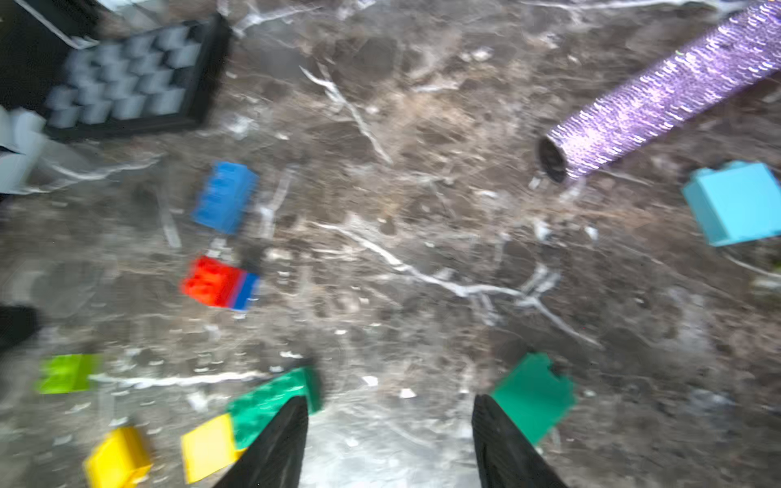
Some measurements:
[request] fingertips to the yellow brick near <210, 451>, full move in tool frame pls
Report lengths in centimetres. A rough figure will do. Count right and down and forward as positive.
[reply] [-13, 13, 6]
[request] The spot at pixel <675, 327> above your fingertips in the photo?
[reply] Yes
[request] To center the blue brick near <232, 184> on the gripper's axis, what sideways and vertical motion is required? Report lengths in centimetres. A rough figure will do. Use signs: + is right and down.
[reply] [-15, -2]
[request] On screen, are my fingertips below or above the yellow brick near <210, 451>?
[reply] Above
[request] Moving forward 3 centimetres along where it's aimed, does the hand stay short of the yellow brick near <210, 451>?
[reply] Yes
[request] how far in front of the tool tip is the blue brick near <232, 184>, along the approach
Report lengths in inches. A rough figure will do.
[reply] 8
